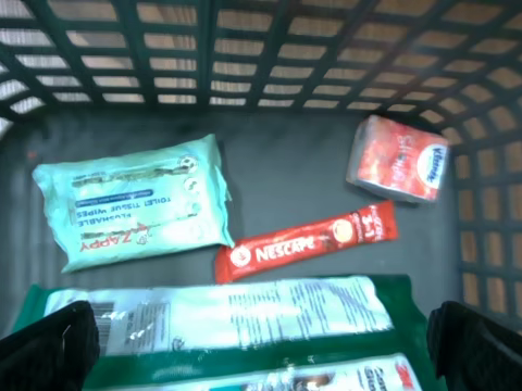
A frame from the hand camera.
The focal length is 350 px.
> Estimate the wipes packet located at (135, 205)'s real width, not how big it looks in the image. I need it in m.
~0.071 m.
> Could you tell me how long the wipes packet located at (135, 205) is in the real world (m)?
~0.120 m.
